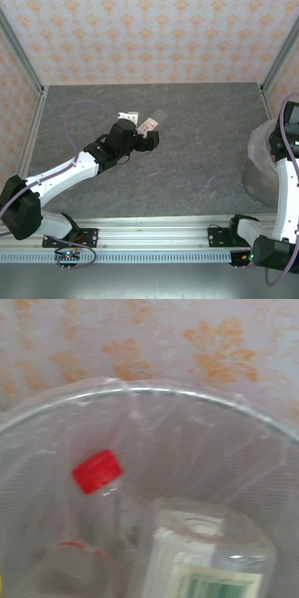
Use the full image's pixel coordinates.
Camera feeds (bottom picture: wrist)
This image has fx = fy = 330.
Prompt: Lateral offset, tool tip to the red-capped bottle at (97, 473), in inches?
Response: left: 1.7 in

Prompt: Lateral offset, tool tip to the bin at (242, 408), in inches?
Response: right: 2.0 in

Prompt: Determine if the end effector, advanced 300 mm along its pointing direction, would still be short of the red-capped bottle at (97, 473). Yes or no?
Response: no

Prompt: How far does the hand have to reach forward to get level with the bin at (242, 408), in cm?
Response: 12.9 cm

